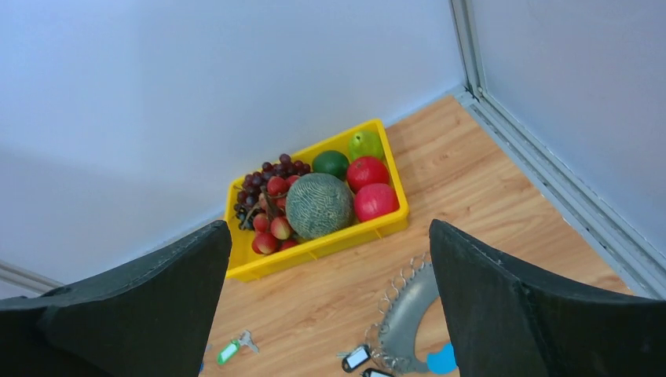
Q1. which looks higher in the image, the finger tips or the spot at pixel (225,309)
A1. the finger tips

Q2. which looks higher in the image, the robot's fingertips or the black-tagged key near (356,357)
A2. the robot's fingertips

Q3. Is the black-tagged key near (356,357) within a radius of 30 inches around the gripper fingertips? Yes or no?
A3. yes

